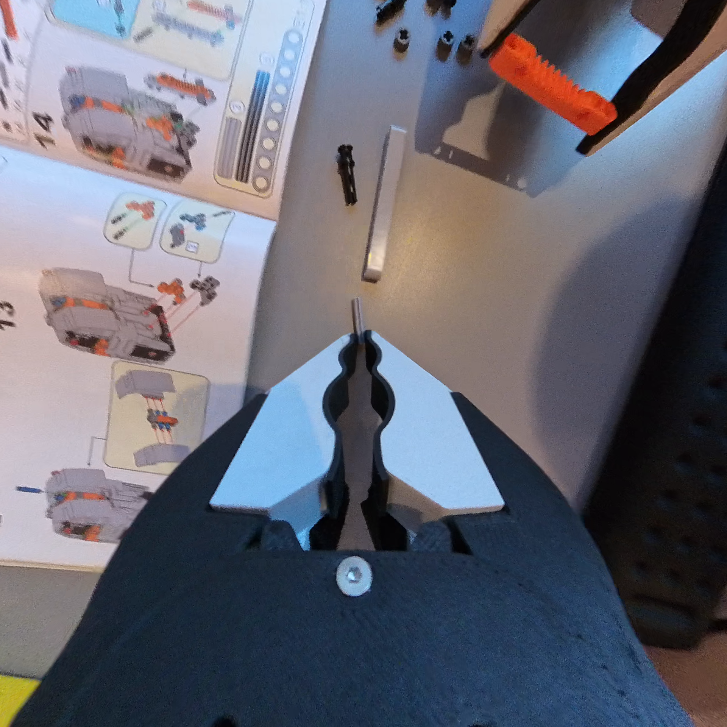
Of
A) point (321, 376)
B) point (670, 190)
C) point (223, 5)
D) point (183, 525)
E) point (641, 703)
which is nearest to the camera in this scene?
point (641, 703)

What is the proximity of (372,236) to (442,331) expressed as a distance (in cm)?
6.0

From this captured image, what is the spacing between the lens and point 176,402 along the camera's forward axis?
14.2cm

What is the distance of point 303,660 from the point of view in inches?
1.64

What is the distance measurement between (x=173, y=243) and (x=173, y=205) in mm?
18

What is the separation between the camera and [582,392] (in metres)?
0.178

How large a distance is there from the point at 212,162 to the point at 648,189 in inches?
8.97

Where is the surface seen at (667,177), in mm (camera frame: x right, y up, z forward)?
(170, 104, 171)

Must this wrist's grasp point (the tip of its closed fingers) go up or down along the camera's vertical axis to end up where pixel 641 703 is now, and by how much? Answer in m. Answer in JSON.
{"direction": "down", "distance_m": 0.060}

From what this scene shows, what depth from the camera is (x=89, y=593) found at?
149 mm

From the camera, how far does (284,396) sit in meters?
0.095

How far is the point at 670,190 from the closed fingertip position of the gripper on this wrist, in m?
0.193

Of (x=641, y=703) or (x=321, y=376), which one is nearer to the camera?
(x=641, y=703)

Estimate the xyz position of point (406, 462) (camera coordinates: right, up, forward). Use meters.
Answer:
(0.010, -0.024, 0.074)

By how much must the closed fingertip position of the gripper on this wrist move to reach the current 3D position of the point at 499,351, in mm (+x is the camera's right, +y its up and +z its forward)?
(76, -8, 15)

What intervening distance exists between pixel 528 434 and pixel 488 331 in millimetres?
65

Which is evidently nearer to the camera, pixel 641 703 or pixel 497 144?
pixel 641 703

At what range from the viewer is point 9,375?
0.131 meters

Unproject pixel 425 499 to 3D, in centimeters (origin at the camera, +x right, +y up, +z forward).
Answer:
(1.3, -2.9, 6.6)

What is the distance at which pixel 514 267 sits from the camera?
0.164 meters

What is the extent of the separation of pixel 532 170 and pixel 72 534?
291 mm

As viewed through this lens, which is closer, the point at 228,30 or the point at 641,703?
the point at 641,703

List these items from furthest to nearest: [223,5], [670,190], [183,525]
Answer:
1. [670,190]
2. [223,5]
3. [183,525]

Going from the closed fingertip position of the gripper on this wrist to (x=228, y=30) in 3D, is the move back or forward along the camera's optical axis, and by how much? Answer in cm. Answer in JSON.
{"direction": "back", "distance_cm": 2.3}

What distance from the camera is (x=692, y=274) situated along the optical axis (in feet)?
0.555

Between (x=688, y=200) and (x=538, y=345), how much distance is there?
0.395 feet

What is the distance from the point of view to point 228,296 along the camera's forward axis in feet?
0.432
